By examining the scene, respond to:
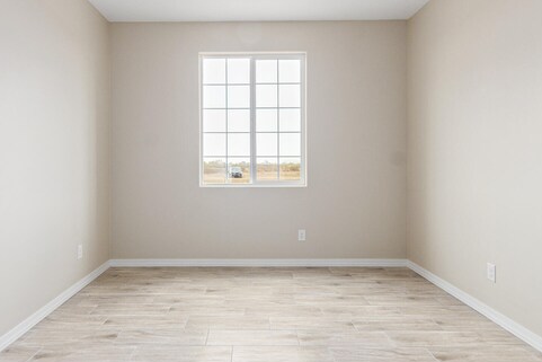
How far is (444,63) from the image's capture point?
165 inches

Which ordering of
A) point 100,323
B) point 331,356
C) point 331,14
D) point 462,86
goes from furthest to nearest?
1. point 331,14
2. point 462,86
3. point 100,323
4. point 331,356

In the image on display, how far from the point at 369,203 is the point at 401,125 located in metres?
0.93

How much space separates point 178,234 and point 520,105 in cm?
346

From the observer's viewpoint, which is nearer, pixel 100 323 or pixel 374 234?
pixel 100 323

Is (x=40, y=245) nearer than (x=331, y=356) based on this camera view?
No

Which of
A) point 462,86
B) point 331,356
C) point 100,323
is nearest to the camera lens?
point 331,356

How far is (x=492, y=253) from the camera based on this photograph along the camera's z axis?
11.4 ft

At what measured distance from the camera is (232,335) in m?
3.05

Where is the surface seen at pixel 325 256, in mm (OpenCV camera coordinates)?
(593, 835, 5136)

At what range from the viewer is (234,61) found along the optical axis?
16.8 feet

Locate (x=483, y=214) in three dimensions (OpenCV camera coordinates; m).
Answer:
(1.61, 0.25, 3.58)

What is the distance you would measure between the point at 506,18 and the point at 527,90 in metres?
0.58

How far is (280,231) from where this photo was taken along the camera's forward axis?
16.7ft

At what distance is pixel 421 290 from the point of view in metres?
4.24

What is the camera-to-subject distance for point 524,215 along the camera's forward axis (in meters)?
3.08

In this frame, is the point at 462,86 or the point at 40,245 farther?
the point at 462,86

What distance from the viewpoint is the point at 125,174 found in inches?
196

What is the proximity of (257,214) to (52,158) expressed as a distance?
7.58ft

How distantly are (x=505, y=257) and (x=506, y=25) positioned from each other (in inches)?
63.4

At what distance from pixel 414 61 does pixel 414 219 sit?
1.68 m

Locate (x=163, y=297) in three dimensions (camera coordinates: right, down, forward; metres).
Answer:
(-0.92, 0.99, 3.89)

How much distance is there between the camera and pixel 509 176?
322cm
